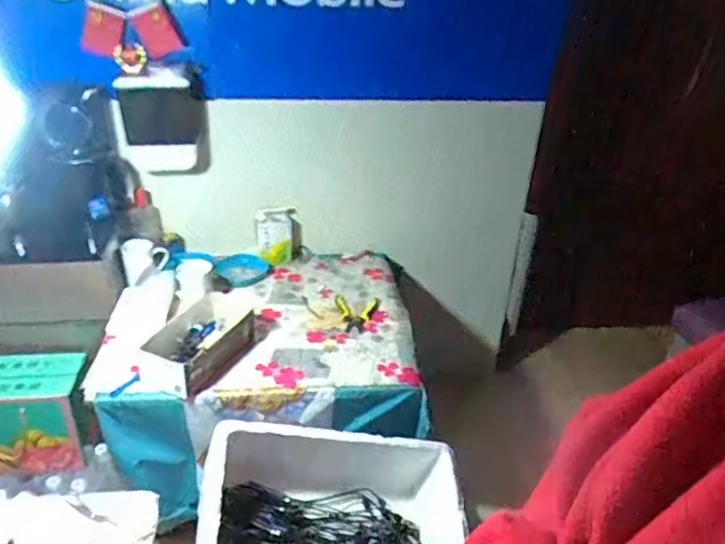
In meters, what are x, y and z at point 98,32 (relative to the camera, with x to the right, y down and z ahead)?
(-0.563, -0.512, 1.291)

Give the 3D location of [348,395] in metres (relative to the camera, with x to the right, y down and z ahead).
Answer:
(-0.029, 0.265, 1.298)

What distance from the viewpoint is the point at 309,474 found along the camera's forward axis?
1330mm

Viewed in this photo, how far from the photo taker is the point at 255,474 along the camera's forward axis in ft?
4.311

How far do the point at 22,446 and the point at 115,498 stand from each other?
0.473 meters

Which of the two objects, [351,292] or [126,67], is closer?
[126,67]

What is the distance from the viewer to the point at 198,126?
1401 millimetres

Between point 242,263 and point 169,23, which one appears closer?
point 169,23

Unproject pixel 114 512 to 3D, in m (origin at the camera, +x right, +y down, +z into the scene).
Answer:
(-0.417, 0.404, 1.017)

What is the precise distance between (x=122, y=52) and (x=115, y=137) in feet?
0.643

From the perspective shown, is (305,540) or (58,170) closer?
(305,540)

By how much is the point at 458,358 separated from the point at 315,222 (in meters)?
0.607

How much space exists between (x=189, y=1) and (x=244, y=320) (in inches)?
28.18

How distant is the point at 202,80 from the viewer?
139.1 centimetres

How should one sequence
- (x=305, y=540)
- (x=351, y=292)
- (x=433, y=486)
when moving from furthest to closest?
1. (x=351, y=292)
2. (x=433, y=486)
3. (x=305, y=540)

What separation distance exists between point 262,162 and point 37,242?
1.848ft

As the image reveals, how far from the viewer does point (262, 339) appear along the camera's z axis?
1404 millimetres

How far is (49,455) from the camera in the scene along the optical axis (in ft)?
4.604

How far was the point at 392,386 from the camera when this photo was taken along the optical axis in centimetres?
130.9

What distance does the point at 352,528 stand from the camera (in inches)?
51.12

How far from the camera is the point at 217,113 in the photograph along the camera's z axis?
4.526ft

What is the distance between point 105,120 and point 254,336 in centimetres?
59.8

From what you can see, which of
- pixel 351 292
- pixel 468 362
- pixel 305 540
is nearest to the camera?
pixel 305 540
